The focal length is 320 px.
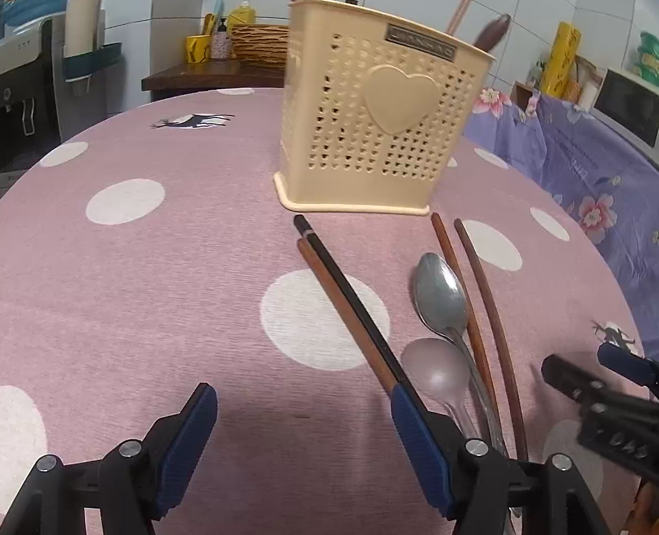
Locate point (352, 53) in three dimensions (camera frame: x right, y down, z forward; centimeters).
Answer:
(1.6, -13.1, 15.9)

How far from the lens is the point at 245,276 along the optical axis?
178 millimetres

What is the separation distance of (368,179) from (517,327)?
0.155 meters

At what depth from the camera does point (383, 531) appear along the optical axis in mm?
93

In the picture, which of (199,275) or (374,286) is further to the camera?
(374,286)

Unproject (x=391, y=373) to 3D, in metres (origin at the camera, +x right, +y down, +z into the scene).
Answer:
(0.031, 0.051, 0.145)

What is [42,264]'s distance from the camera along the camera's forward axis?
15.1 cm

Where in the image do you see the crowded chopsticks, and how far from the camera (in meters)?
(350,309), 0.170 meters

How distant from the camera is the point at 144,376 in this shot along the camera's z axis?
0.121 meters

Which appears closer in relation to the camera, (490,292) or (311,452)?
(311,452)

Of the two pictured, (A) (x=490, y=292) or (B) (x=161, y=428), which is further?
(A) (x=490, y=292)

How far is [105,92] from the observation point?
0.674 meters

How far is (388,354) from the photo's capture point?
15.2 centimetres

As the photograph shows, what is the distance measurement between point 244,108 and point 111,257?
1.145 ft

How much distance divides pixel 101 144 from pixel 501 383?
463mm

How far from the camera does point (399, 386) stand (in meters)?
0.105

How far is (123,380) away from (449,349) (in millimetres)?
169

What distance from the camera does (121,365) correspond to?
0.396 feet
